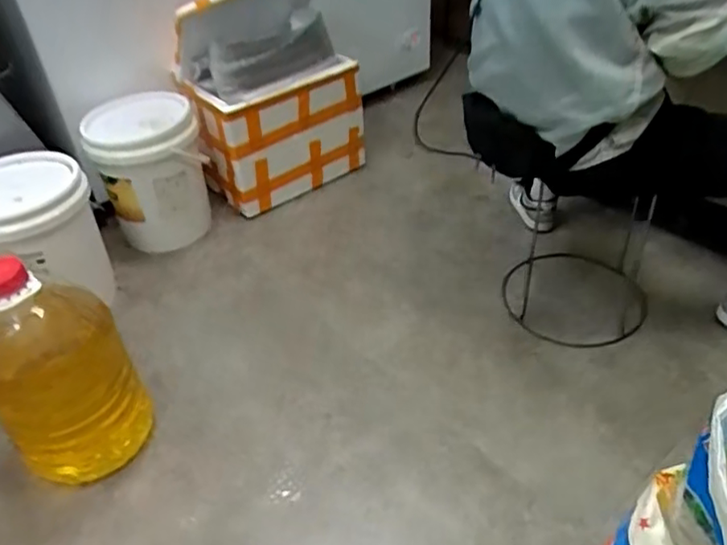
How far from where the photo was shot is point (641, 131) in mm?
1021

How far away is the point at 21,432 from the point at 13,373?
0.344ft

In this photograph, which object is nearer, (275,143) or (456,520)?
(456,520)

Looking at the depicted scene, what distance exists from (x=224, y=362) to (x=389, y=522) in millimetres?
544

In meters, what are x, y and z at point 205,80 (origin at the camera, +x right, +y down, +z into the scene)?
(-0.448, -0.543, 1.762)

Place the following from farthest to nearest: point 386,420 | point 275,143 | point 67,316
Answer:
point 275,143
point 386,420
point 67,316

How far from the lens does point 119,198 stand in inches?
65.58

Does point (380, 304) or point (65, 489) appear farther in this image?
point (380, 304)

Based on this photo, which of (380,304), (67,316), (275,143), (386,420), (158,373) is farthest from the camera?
(275,143)

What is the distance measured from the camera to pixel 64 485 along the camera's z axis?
1.225m

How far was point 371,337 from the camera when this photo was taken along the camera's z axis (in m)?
1.388

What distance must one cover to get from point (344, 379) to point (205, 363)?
34.5 cm

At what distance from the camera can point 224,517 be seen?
116.1 cm

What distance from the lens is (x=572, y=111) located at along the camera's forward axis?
96.4 centimetres

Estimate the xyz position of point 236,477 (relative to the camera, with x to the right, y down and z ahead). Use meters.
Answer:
(-0.246, 0.398, 1.210)

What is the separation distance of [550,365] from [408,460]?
1.266 ft

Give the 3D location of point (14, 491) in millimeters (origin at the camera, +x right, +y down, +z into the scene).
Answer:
(-699, 439, 1246)

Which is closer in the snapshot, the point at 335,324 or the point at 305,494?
the point at 305,494

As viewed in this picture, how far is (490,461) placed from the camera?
1.233 meters

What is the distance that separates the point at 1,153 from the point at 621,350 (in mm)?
1505

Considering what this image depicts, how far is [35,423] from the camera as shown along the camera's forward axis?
1.099 m

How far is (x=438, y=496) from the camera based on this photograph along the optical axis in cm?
118.5

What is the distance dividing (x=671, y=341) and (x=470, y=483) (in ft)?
1.800
